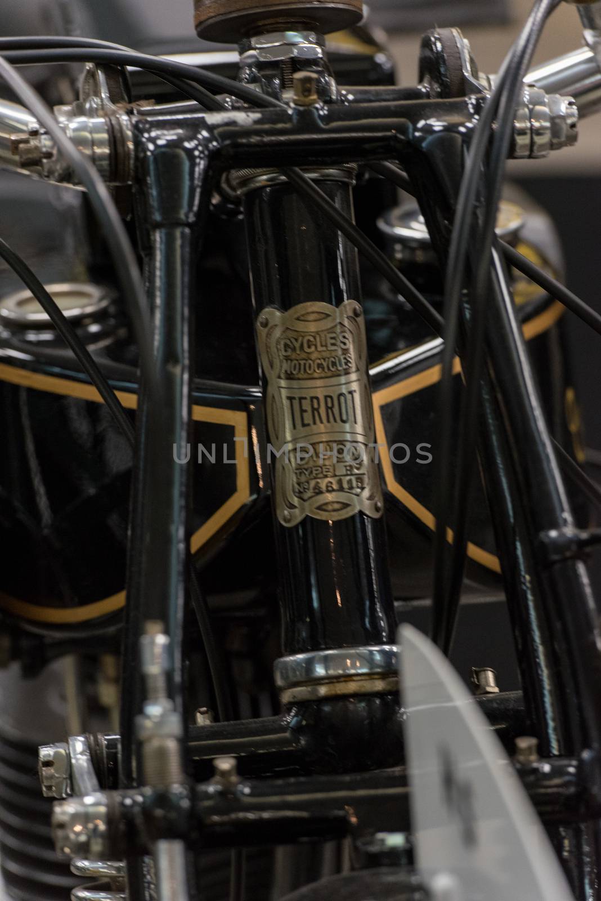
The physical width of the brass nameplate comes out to 4cm.
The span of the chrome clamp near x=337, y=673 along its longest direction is 5cm.
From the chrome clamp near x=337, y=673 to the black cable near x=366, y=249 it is 17cm.
